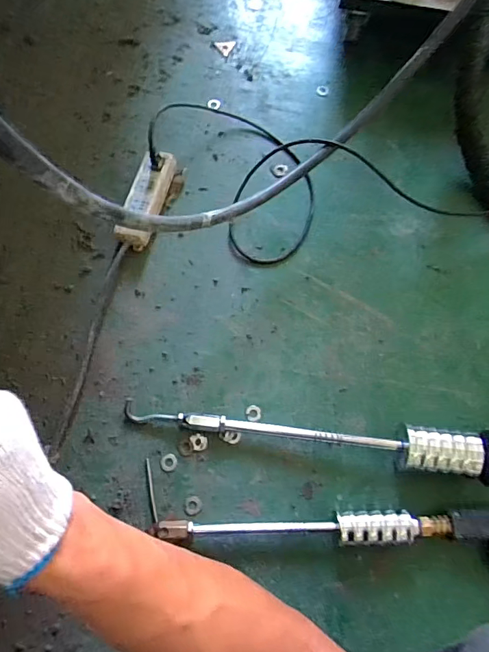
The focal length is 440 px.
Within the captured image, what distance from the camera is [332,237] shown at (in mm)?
772

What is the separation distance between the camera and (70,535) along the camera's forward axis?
24.9cm

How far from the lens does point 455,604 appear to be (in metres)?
0.576

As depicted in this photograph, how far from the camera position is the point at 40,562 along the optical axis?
0.232m

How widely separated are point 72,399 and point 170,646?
1.484ft

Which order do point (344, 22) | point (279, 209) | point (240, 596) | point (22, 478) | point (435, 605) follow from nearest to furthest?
point (22, 478)
point (240, 596)
point (435, 605)
point (279, 209)
point (344, 22)

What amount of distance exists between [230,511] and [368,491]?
0.200 metres

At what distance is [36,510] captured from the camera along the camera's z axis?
23.0 centimetres

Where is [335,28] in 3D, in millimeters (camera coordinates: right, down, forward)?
(182, -598, 890)

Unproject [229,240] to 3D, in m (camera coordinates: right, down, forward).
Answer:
(-0.027, -0.150, 0.771)

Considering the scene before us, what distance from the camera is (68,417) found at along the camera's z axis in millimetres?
655

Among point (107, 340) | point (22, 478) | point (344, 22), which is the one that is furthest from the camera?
point (344, 22)

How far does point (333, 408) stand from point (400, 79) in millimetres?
504

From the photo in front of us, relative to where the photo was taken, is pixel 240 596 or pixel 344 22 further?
pixel 344 22

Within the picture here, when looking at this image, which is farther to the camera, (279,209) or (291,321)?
(279,209)

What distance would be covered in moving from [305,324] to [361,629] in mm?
423

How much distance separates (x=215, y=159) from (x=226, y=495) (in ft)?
1.893

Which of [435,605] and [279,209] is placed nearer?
[435,605]

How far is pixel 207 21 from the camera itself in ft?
2.995

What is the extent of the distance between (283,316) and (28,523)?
540mm

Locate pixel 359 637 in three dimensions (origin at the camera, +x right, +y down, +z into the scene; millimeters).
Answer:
(146, 396, 563)

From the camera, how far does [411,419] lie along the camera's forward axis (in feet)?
2.234

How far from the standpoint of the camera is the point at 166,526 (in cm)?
59.2
